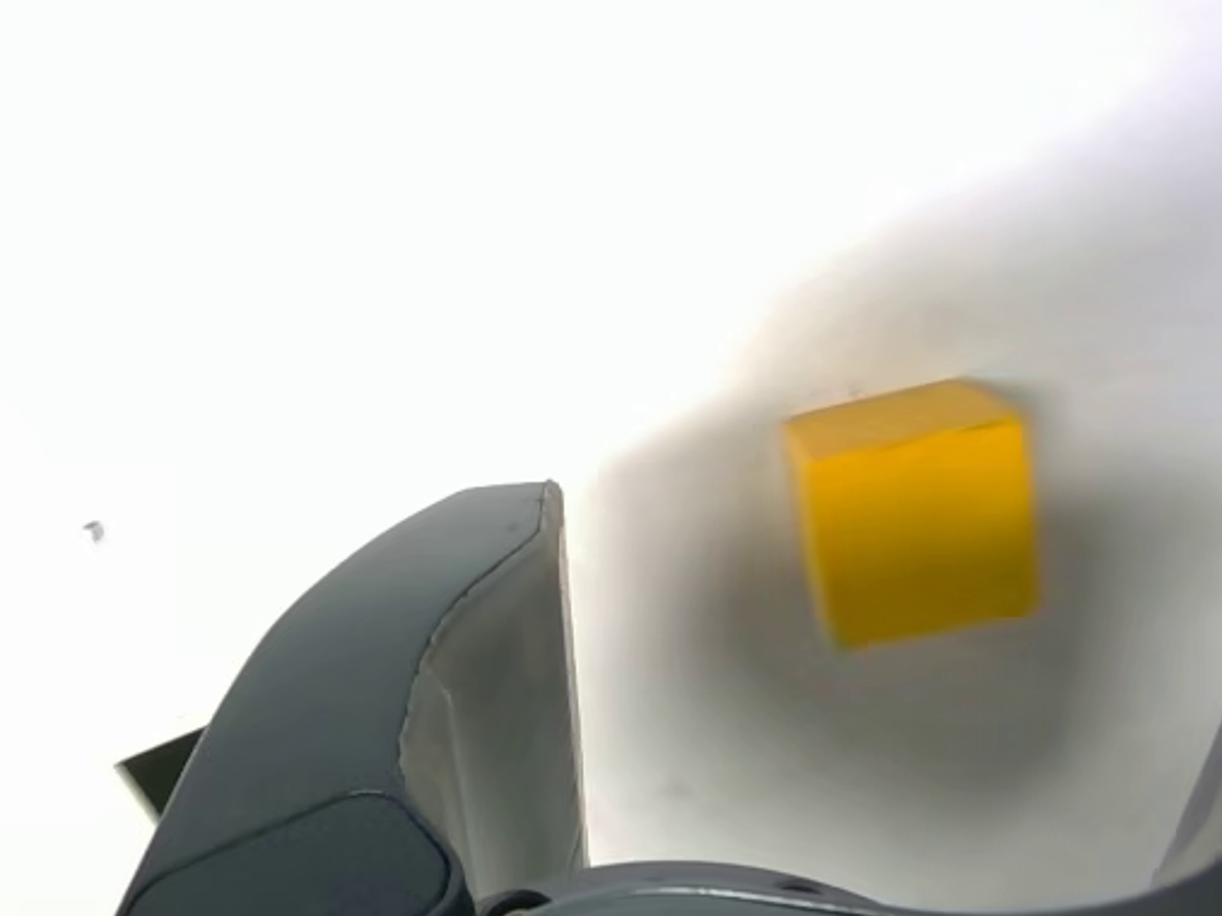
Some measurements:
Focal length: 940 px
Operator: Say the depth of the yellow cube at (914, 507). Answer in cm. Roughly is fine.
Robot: 18 cm from the camera.
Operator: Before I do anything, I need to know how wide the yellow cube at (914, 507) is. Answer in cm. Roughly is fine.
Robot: It's about 4 cm across.
